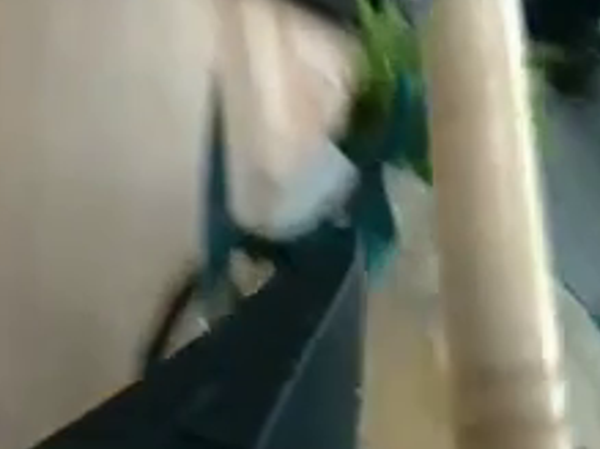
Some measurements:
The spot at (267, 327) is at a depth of 8.0 cm.
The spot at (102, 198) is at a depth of 42.7 cm.
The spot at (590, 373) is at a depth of 34.3 cm.
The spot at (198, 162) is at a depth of 48.4 cm.
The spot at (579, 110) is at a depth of 355.2 cm.
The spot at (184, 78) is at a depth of 52.1 cm.
